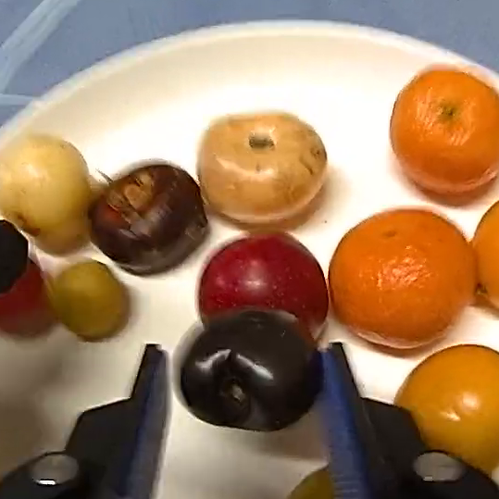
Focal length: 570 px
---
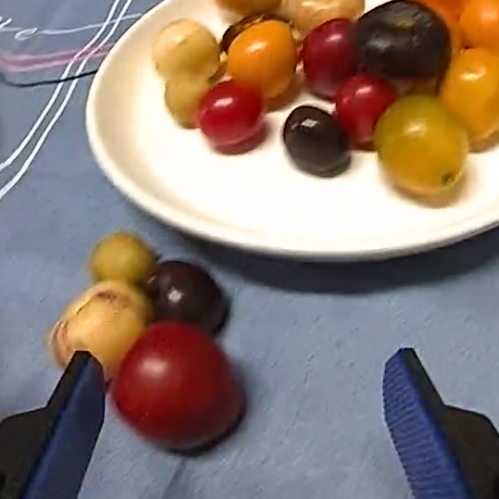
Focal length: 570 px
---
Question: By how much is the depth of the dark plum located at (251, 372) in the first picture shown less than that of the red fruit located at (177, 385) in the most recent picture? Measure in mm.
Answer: 57 mm

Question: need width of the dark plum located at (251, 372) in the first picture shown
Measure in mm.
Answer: Approx. 30 mm

